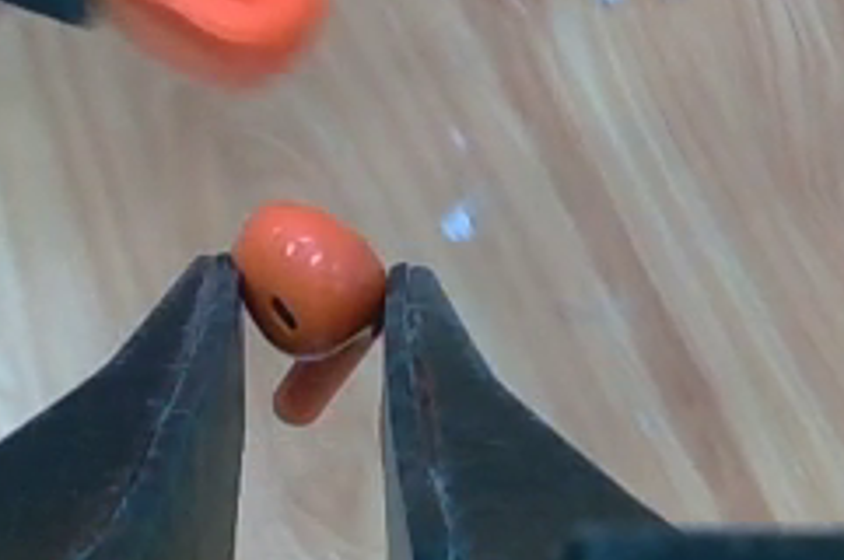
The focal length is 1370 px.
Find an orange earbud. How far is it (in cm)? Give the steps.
Location: (309, 278)
Opposite edges: (292, 206), (342, 384)
Apparent span = √((342 − 292)² + (384 − 206)²) = 185 px
True span ≈ 2.0 cm
Distance from the camera = focal length × true span / apparent span = 1370 × 2.0 / 185 = 14.8 cm
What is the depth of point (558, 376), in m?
0.40
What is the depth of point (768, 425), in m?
0.39
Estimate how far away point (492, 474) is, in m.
0.09
